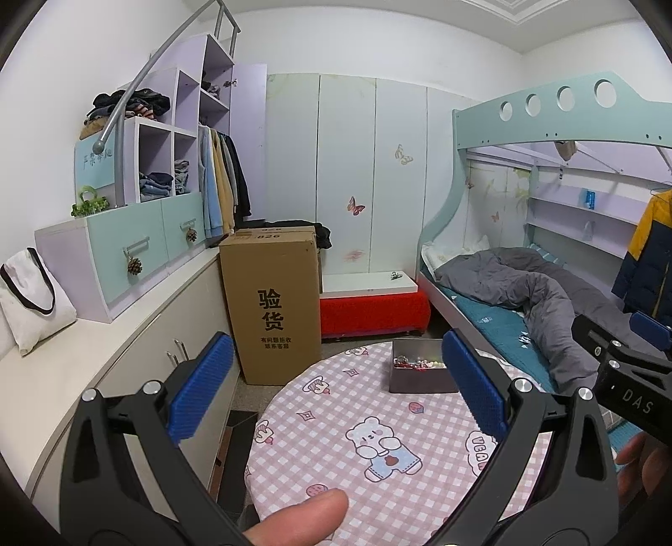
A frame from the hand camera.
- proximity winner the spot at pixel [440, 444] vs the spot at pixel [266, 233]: the spot at pixel [440, 444]
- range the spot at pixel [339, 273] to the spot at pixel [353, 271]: 0.10 m
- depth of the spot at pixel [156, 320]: 0.59 m
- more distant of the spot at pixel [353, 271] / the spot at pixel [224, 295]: the spot at pixel [353, 271]
